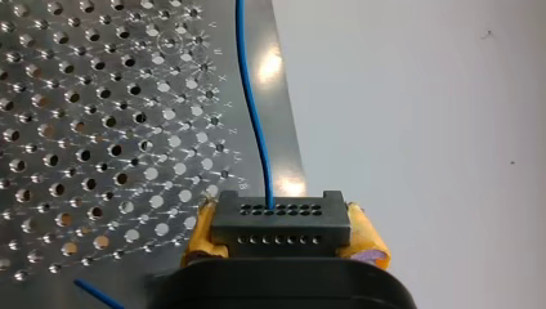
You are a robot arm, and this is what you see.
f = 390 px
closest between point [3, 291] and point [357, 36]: point [3, 291]
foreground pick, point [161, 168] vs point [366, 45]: point [161, 168]
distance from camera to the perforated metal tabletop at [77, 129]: 26 centimetres
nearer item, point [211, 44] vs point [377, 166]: point [211, 44]
